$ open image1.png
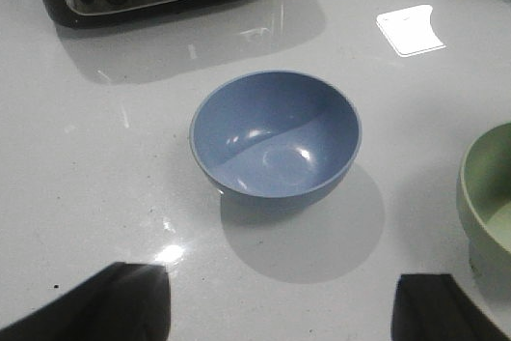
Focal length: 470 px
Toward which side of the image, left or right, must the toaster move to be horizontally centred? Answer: right
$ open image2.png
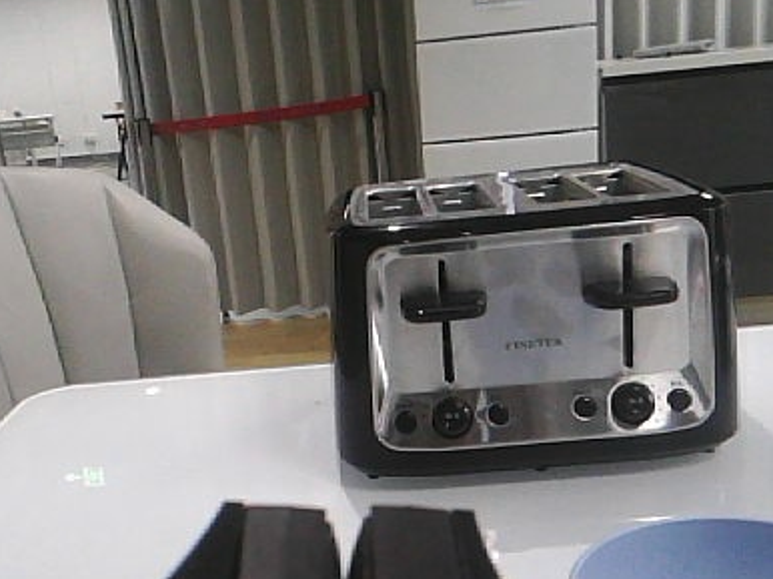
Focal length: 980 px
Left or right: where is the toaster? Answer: right
